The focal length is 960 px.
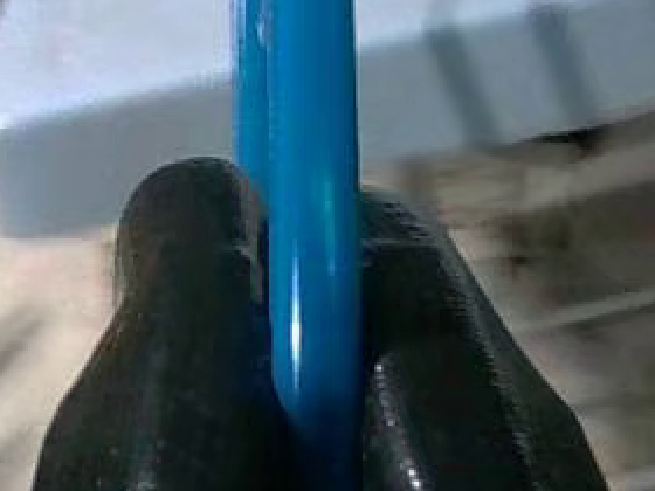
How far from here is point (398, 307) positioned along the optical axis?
7.1cm

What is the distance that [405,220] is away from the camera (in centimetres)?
8.1

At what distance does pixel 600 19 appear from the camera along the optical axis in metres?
0.281

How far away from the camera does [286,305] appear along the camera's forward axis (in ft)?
0.217

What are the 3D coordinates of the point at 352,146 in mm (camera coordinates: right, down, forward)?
(2, -7, 68)

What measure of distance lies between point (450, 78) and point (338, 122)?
8.62 inches

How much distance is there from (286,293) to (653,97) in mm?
260

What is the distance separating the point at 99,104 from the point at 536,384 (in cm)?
22.1

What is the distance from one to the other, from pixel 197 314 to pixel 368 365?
13 millimetres

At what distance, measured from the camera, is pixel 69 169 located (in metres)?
0.279

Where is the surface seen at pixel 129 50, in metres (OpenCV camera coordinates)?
(-0.061, -0.061, 0.283)

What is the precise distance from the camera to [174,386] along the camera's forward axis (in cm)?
6.2

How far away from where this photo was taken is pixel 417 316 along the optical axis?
0.230 feet

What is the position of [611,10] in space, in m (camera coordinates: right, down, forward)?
(0.082, -0.069, 0.280)

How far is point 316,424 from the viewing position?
0.214 ft

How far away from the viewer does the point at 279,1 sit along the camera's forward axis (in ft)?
0.234
